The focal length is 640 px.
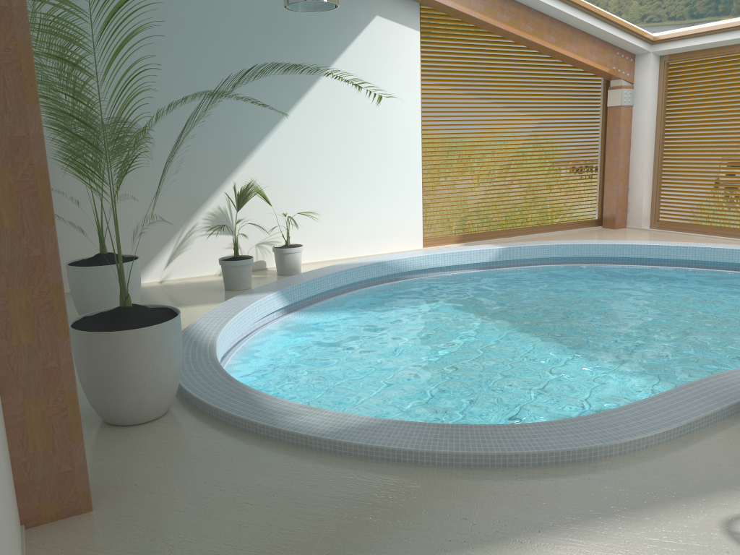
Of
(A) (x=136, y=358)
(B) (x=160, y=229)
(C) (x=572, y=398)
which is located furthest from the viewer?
(B) (x=160, y=229)

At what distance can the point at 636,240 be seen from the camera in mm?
10438

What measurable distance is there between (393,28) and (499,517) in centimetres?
790

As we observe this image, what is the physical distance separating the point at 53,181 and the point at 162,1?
2516 mm

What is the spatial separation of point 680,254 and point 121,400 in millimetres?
8250

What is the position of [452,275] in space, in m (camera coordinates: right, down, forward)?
(1.21, -0.03, 9.38)

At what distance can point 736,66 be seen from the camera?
10.2 meters

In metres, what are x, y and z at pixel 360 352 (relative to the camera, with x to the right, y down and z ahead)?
(-0.09, 0.71, 6.05)

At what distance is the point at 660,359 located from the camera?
5.60 metres

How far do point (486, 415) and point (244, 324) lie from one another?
284 centimetres

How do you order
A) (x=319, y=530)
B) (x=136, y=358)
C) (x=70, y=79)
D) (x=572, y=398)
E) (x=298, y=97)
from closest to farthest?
1. (x=319, y=530)
2. (x=70, y=79)
3. (x=136, y=358)
4. (x=572, y=398)
5. (x=298, y=97)

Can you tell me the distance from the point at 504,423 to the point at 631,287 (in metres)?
4.64

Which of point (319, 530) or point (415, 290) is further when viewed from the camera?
point (415, 290)

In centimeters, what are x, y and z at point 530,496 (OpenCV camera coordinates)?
(76, 104, 304)

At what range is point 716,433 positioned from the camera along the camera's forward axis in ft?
11.9

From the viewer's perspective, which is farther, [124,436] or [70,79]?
[124,436]

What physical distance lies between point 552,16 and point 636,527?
9231 millimetres

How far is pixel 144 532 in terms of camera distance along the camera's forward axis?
286 centimetres

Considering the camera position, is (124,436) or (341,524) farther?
(124,436)

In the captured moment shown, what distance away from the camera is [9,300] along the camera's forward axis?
272 cm

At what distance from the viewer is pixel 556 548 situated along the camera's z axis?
8.70 ft

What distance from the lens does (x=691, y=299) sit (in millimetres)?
7606

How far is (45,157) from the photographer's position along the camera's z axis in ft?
8.86
